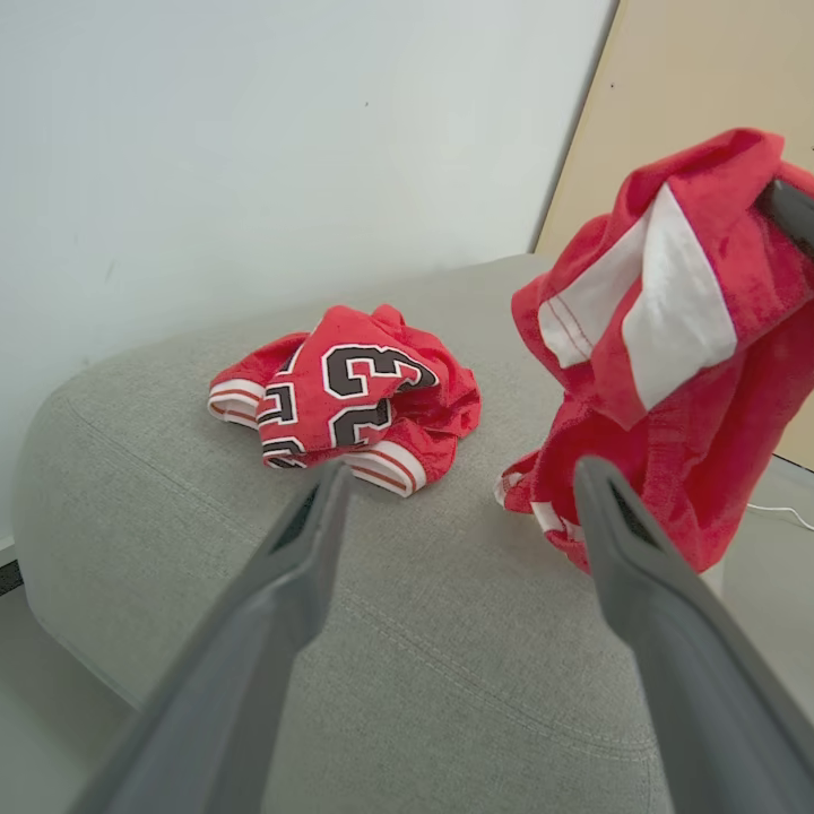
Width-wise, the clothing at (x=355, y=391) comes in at 5.8 inches.
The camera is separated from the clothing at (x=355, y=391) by 13.5 inches.
